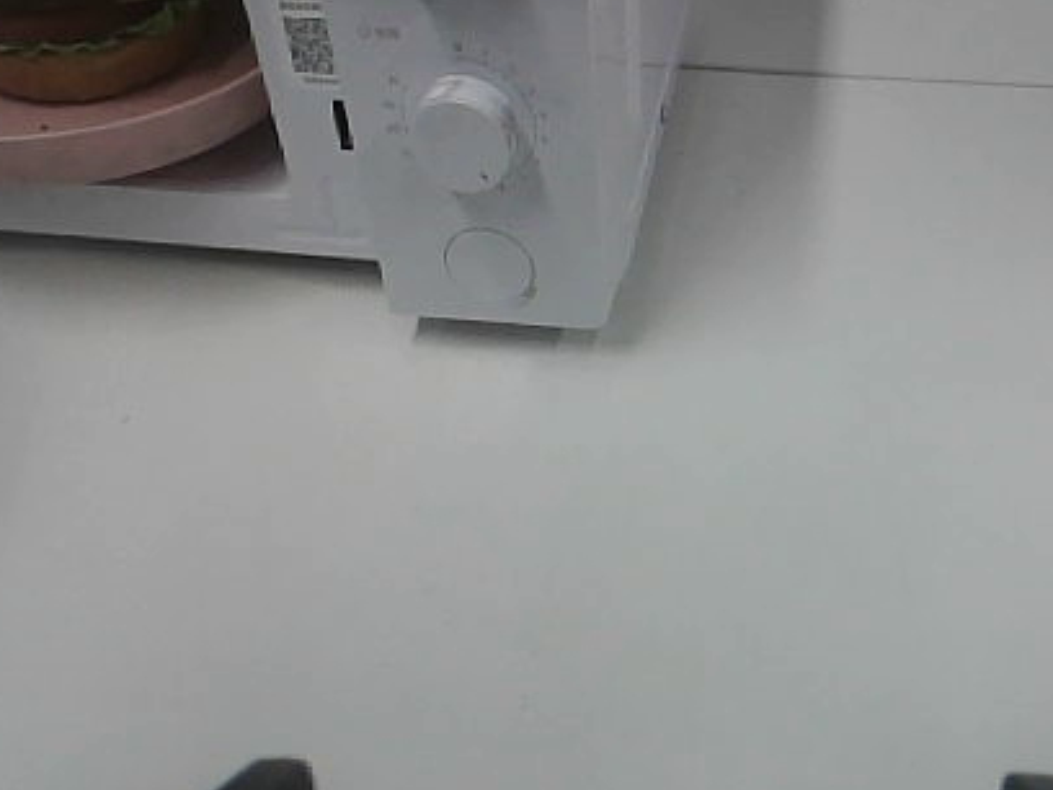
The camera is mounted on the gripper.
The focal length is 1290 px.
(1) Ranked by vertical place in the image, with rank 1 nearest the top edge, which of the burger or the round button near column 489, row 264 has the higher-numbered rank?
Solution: the round button
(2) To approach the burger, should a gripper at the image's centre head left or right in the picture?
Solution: left
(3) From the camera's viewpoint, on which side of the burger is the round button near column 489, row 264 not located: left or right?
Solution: left
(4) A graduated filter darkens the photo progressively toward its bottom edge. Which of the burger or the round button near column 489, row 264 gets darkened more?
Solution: the round button
